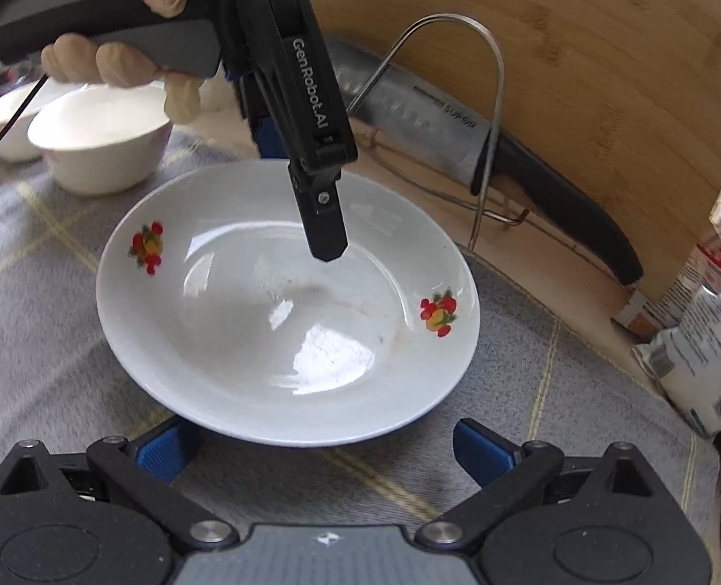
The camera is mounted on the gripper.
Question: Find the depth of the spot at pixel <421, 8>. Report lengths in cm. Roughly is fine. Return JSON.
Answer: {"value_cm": 22}

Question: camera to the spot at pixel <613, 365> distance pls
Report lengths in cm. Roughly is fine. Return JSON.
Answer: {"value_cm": 23}

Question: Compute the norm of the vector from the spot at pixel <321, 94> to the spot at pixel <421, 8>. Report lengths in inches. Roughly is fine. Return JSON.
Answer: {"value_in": 7}

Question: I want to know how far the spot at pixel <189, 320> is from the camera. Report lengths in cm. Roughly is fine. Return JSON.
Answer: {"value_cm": 17}

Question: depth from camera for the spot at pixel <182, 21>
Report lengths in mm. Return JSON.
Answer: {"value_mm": 129}

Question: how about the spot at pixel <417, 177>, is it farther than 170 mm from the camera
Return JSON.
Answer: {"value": true}

